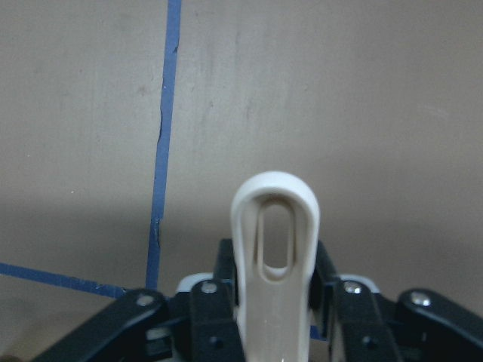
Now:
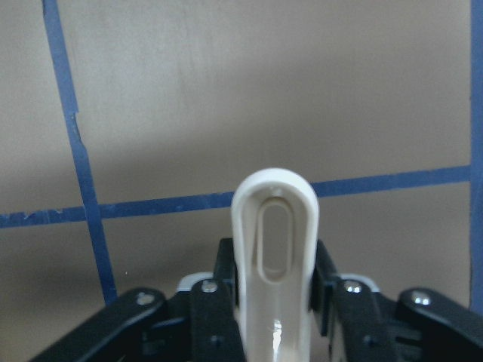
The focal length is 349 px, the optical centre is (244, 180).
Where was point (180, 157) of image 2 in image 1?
hidden
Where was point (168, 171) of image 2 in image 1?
hidden
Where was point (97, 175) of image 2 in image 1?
[163, 271]
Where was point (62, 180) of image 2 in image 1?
[134, 267]
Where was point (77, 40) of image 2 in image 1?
[176, 162]
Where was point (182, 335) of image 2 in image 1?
on the gripper
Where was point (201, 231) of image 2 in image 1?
hidden
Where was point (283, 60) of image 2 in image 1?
[341, 221]
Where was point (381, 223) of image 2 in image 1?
out of view
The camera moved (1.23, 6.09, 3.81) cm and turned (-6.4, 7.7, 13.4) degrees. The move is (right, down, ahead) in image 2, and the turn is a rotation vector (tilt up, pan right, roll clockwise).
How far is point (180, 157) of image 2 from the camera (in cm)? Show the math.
In image 1: hidden, so can't triangulate
Depth ≈ 22.3 cm
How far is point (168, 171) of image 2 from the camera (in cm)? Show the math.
In image 1: hidden, so can't triangulate
Depth ≈ 22.5 cm
